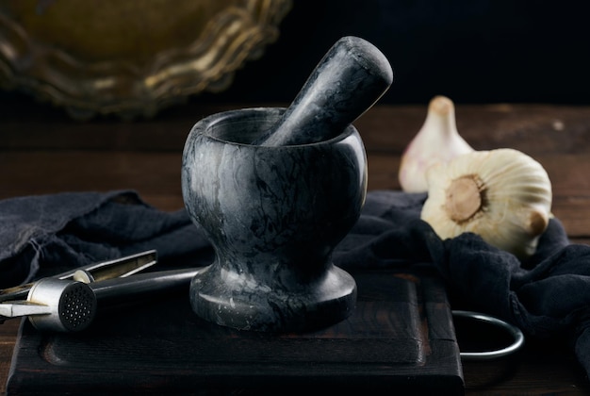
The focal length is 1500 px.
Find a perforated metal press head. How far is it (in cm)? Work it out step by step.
Position in the image: (62, 305)
Endpoints: (27, 300), (95, 309)
Apparent span = √((95 - 27)² + (309 - 300)²) = 69 px
Real span ≈ 3.6 cm
Distance = focal length · real span / apparent span = 1500 · 3.6 / 69 = 78.3 cm
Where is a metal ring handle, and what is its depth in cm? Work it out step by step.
Position in the image: (497, 323)
Endpoints: (452, 314), (519, 348)
Apparent span = √((519 - 452)² + (348 - 314)²) = 75 px
Real span ≈ 4.2 cm
Distance = focal length · real span / apparent span = 1500 · 4.2 / 75 = 84.0 cm
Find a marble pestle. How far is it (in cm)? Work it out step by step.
Position in the image: (333, 94)
Endpoints: (263, 145), (380, 51)
Apparent span = √((380 - 263)² + (145 - 51)²) = 150 px
Real span ≈ 8.0 cm
Distance = focal length · real span / apparent span = 1500 · 8.0 / 150 = 80.0 cm
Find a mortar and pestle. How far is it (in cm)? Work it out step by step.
Position in the image: (284, 198)
Endpoints: (238, 328), (346, 37)
Apparent span = √((346 - 238)² + (328 - 37)²) = 310 px
Real span ≈ 16.5 cm
Distance = focal length · real span / apparent span = 1500 · 16.5 / 310 = 79.8 cm
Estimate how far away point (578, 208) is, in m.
1.112
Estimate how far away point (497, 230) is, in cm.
95.7
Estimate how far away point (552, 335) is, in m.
0.847
